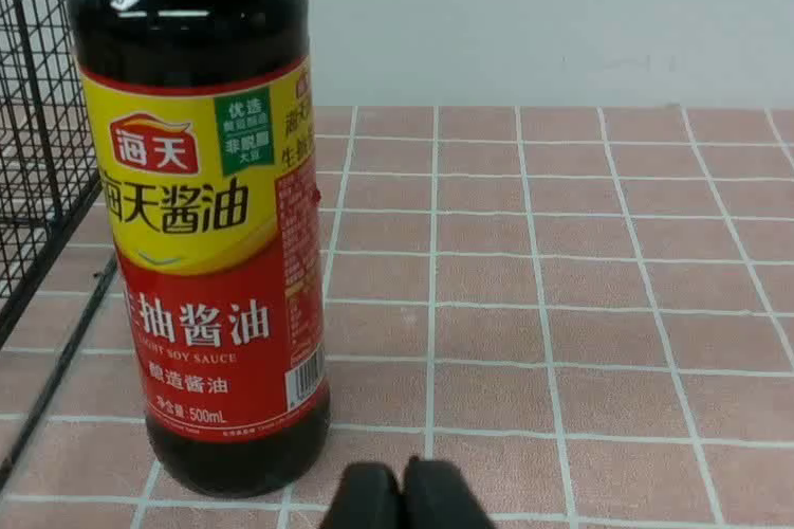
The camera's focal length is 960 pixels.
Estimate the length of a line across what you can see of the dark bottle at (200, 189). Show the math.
Real size ~ 6.0 cm
Edge pixels: (105, 195), (314, 183)
Size in the image = sqrt((314 - 105)**2 + (195 - 183)**2) = 209 px
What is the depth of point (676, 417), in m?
0.372
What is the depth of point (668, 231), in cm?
48.6
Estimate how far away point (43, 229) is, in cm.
46.6
